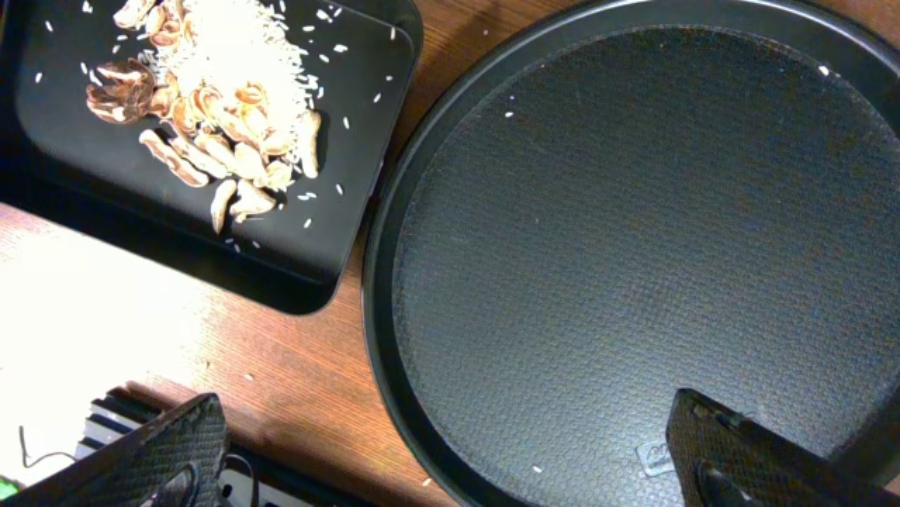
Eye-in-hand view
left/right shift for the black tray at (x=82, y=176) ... Left by 0.246 m
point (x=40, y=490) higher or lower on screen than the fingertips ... Lower
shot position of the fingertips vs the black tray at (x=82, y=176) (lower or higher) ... Lower
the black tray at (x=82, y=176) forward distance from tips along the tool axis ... 0.221 m
